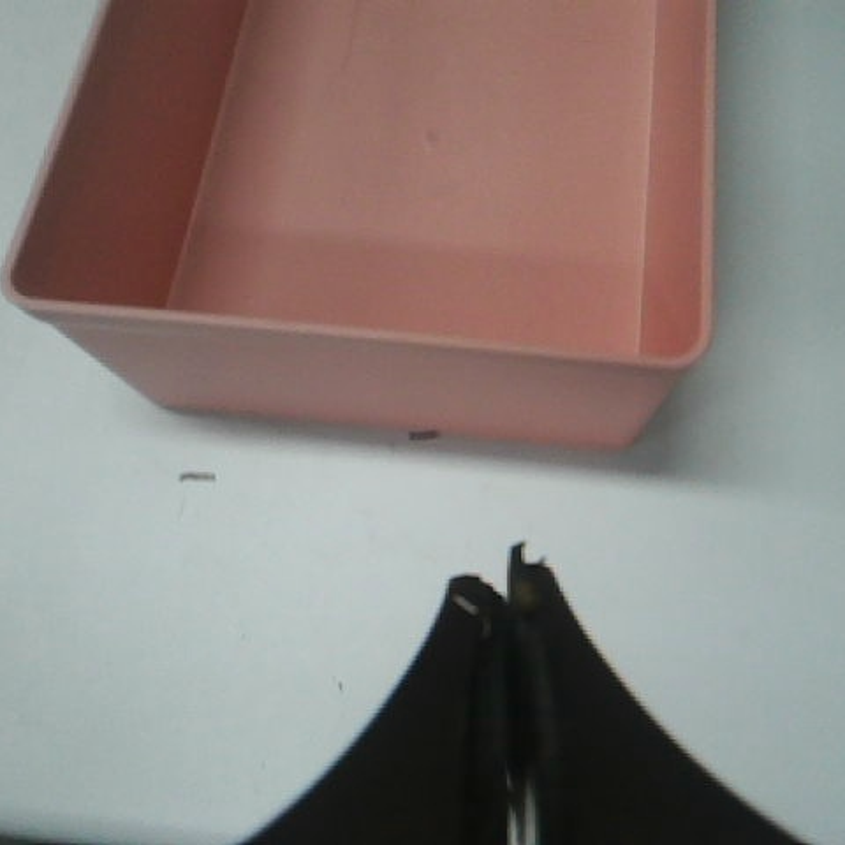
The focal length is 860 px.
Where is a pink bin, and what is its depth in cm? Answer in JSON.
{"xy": [377, 212], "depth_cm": 42.2}
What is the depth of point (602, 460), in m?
0.375
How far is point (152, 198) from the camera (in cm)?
38.1
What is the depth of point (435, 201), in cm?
42.4
